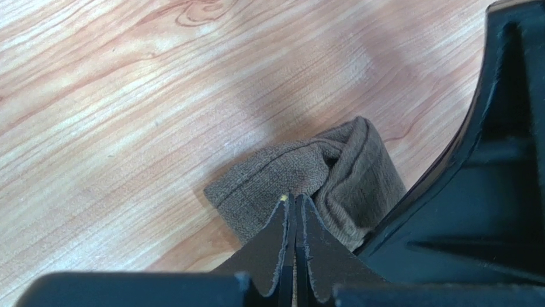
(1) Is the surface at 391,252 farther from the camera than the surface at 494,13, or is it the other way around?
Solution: surface at 391,252
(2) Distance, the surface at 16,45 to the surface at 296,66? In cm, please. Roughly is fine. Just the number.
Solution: 12
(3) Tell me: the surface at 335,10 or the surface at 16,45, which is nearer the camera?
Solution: surface at 16,45
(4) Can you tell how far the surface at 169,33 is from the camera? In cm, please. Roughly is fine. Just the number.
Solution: 18
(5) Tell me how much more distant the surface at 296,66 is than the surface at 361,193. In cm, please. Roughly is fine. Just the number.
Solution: 3
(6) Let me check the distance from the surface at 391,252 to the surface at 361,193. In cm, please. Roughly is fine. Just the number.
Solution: 3
